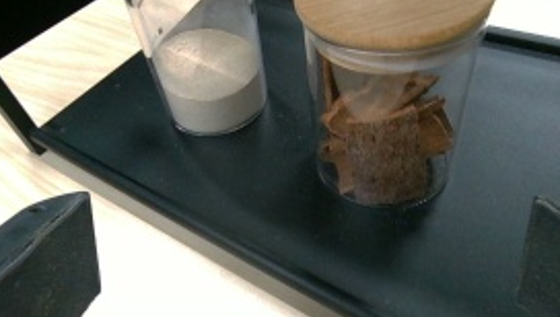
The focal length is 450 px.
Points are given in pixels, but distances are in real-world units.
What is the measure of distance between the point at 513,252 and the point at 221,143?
146 millimetres

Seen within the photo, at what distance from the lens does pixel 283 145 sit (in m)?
0.235

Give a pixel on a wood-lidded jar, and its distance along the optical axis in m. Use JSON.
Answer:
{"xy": [388, 75], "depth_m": 0.148}

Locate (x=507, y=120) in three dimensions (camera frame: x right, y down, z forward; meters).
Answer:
(0.113, -0.019, 0.228)

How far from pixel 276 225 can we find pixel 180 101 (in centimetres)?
8.2

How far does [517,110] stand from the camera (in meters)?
0.232

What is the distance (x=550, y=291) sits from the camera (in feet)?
0.285

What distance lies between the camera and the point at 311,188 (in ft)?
0.700

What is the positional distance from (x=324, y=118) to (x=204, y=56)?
67mm

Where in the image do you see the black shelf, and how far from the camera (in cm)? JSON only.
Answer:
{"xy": [548, 136], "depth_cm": 21.7}

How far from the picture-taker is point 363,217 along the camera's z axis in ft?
0.652

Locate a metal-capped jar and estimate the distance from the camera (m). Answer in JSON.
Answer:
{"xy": [198, 31], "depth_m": 0.198}

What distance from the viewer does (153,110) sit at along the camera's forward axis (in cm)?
26.6

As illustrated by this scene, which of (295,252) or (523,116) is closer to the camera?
(295,252)

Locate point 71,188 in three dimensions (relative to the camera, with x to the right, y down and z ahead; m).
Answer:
(-0.117, 0.017, 0.244)

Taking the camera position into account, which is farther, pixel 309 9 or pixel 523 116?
pixel 523 116

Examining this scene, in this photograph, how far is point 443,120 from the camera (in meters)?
0.170

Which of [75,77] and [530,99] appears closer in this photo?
[530,99]

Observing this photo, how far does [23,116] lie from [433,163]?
0.720 feet

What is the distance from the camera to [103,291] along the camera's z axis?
0.643ft
